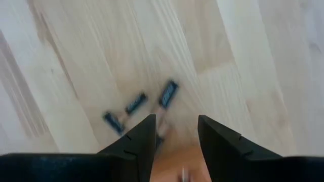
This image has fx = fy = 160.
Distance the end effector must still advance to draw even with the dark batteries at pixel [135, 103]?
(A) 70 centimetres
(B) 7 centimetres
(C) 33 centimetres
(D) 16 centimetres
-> B
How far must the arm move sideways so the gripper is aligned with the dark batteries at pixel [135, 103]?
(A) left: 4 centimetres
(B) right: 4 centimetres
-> A
